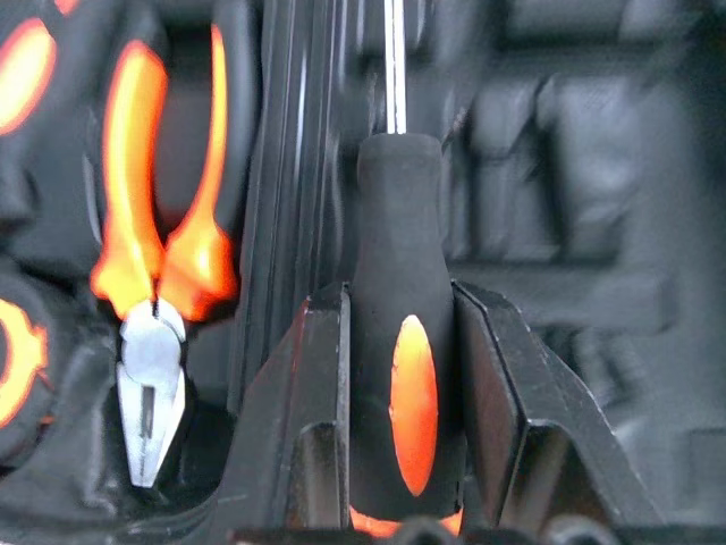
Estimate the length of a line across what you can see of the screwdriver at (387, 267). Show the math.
Physical span ≈ 1.7 cm
Endpoints: (355, 267), (446, 267)
Apparent span = 446 − 355 = 91 px
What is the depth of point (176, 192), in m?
0.125
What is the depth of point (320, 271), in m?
0.110
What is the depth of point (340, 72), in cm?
11.8
